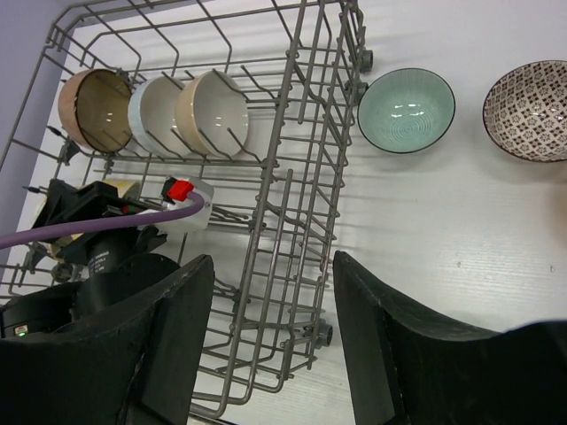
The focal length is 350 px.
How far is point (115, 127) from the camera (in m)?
0.583
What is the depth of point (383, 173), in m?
0.456
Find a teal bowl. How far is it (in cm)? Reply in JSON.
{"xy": [407, 110], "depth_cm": 44.3}
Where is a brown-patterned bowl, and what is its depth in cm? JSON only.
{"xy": [527, 109], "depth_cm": 40.1}
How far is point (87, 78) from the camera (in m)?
0.509
